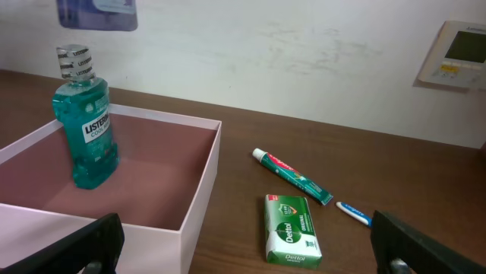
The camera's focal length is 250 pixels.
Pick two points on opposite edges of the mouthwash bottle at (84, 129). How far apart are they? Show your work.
Actual size ≈ 17.6 cm
Edge pixels: (72, 45), (94, 188)
Apparent size = √((94 - 72)² + (188 - 45)²) = 145 px
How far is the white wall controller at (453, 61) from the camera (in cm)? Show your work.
Actual size ≈ 12.7 cm
Edge pixels: (451, 85), (459, 22)
Apparent size = √((459 - 451)² + (85 - 22)²) = 64 px
Distance from the camera = focal length · actual size / apparent size = 250 · 12.7 / 64 = 49.6 cm
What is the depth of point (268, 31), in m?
0.538
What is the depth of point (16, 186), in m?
0.252
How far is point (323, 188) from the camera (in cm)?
39.4
